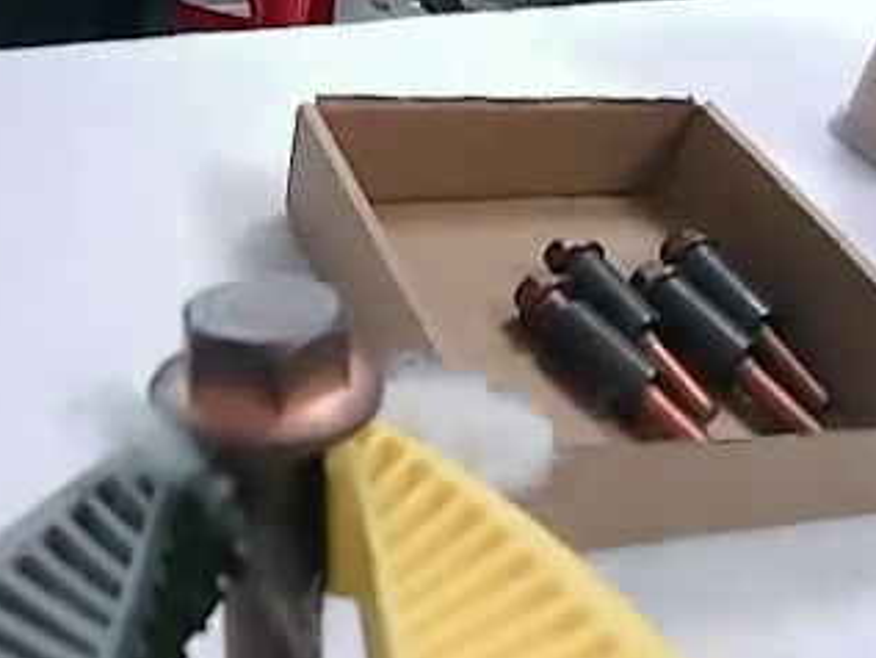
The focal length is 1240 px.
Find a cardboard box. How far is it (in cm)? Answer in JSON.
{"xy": [429, 205], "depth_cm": 43.5}
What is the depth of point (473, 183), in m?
0.436
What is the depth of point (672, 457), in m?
0.302
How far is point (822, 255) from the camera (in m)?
0.389
